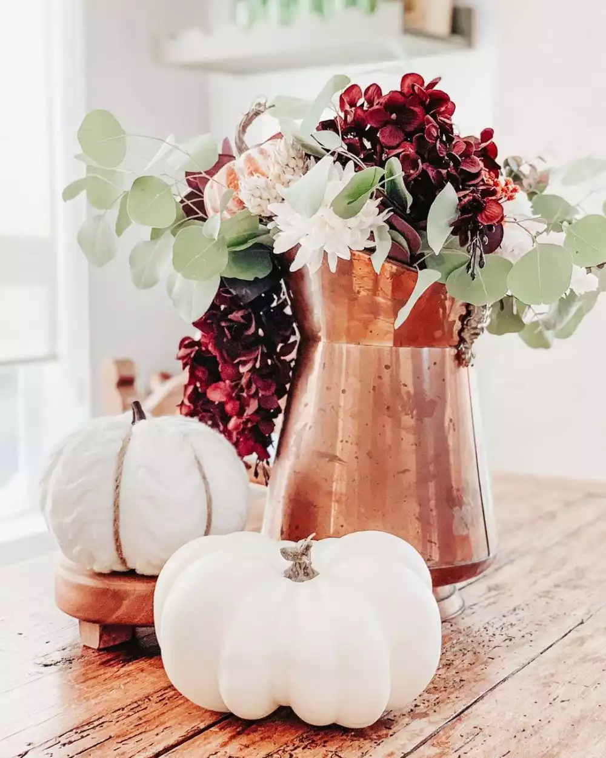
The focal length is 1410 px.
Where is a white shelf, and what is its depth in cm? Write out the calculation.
Location: (306, 43)
Edges: (158, 52), (469, 36)
Apparent size = √((469 − 158)² + (52 − 36)²) = 311 px
True size ≈ 58.7 cm
Distance = focal length × true size ÷ apparent size = 1410 × 58.7 ÷ 311 = 266.1 cm
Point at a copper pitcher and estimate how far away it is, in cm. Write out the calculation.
Location: (381, 422)
Edges: (342, 261), (451, 610)
Apparent size = √((451 − 342)² + (610 − 261)²) = 366 px
True size ≈ 30.2 cm
Distance = focal length × true size ÷ apparent size = 1410 × 30.2 ÷ 366 = 116.3 cm
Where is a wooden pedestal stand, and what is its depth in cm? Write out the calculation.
Location: (120, 593)
Edges: (74, 618), (263, 509)
Apparent size = √((263 − 74)² + (618 − 509)²) = 218 px
True size ≈ 17.2 cm
Distance = focal length × true size ÷ apparent size = 1410 × 17.2 ÷ 218 = 111.2 cm
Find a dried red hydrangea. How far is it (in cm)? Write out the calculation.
Location: (426, 155)
Edges: (354, 84), (502, 237)
Apparent size = √((502 − 354)² + (237 − 84)²) = 213 px
True size ≈ 16.5 cm
Distance = focal length × true size ÷ apparent size = 1410 × 16.5 ÷ 213 = 109.2 cm
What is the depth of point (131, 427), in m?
1.116
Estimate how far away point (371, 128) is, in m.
1.103
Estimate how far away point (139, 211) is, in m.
1.145
